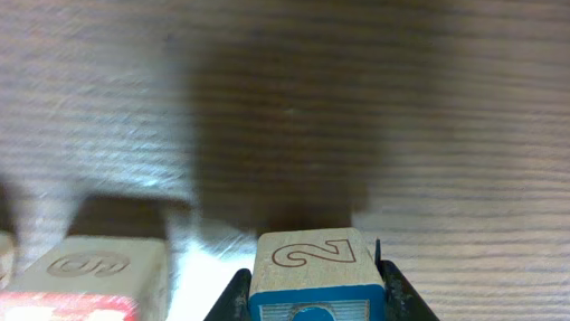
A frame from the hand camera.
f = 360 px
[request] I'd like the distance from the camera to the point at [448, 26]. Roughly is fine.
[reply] Looks like 0.10 metres.
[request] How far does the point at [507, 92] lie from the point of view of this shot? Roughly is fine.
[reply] That's 0.11 metres.
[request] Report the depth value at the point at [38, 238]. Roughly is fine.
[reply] About 0.11 metres from the camera.
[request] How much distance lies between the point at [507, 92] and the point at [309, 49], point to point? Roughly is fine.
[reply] ~0.06 metres
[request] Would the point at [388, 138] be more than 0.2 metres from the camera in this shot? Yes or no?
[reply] no
